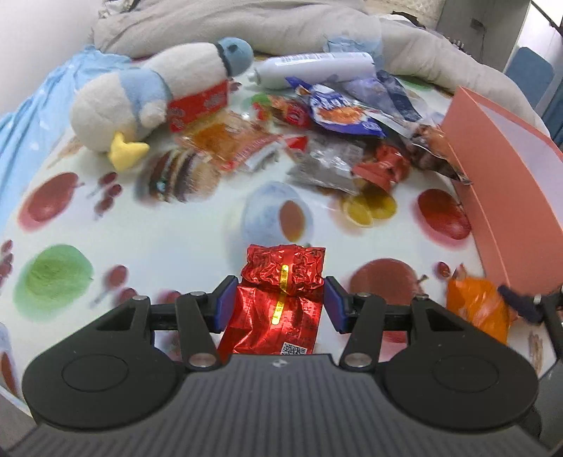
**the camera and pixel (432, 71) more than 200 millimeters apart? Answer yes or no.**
yes

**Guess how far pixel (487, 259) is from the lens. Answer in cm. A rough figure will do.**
25 centimeters

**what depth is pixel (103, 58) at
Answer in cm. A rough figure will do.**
45 centimeters

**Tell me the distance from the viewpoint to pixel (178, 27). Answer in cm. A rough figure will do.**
44 centimeters

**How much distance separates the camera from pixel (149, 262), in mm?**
204 millimeters

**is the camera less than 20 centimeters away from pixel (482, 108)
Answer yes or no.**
no

